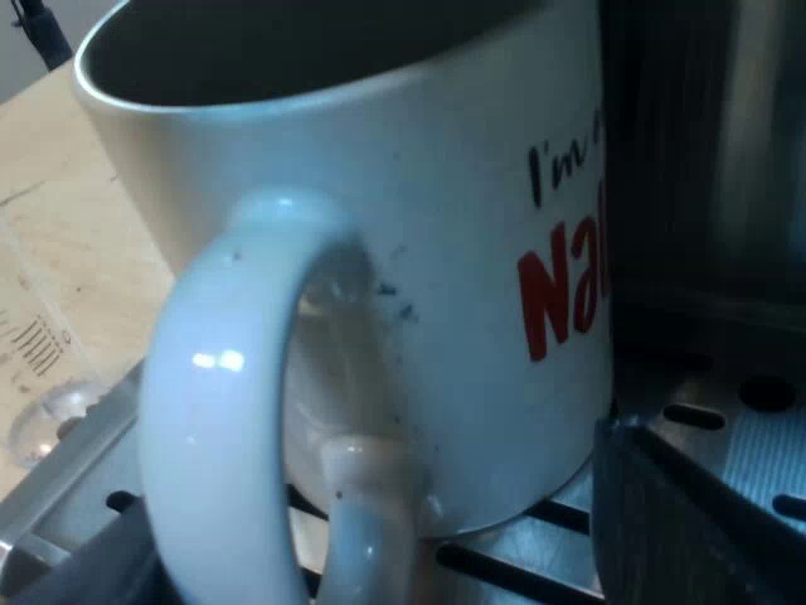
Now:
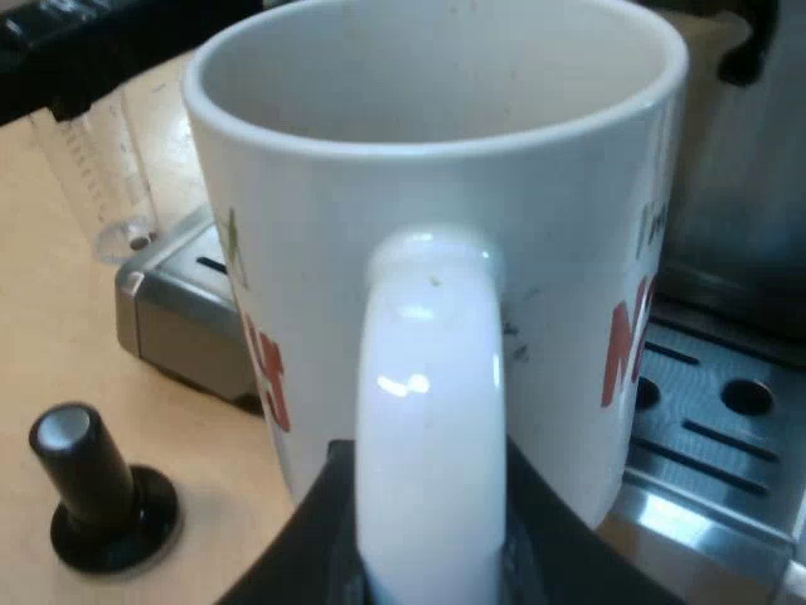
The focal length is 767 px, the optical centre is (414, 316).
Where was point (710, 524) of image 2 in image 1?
out of view
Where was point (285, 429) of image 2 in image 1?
out of view
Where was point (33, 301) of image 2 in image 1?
out of view
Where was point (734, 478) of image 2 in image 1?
out of view
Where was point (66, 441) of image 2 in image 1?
out of view
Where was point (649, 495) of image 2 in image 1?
out of view
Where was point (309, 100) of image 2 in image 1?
out of view
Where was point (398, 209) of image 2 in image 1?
moved
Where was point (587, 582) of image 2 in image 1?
on the gripper
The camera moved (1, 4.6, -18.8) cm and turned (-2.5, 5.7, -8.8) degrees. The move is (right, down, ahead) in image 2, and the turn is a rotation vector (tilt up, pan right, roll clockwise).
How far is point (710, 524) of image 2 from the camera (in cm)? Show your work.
In image 1: out of view, so can't triangulate
Depth: about 25.7 cm
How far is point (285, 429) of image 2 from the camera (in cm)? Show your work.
In image 1: out of view, so can't triangulate
Depth: about 14.8 cm
